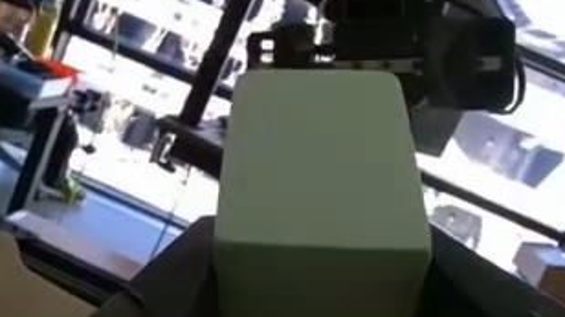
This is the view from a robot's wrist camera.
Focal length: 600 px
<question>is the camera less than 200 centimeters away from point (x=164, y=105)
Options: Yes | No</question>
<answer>No</answer>
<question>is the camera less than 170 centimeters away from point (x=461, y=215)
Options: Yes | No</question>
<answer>No</answer>
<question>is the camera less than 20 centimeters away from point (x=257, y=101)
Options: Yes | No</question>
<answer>Yes</answer>
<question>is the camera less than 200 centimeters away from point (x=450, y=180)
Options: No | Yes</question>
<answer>No</answer>
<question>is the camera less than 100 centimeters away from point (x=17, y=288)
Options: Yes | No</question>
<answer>Yes</answer>
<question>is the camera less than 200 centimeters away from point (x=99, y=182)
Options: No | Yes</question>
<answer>No</answer>
